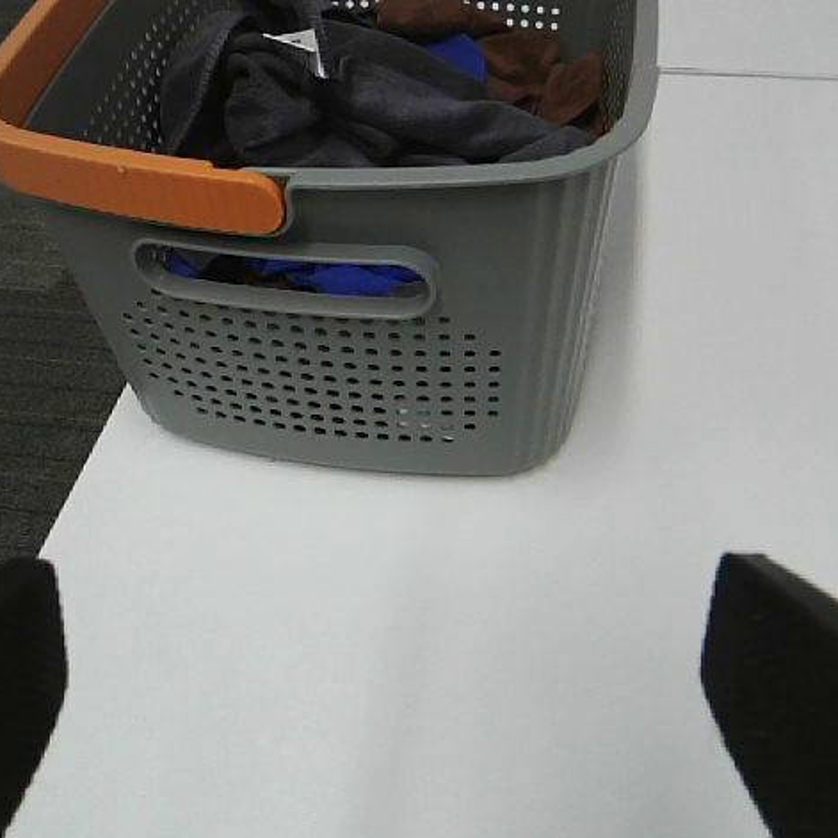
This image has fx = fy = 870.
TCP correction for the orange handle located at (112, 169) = 9.2 cm left / 3.4 cm up
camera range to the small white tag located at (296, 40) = 42.9 cm
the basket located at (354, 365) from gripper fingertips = 26.2 cm
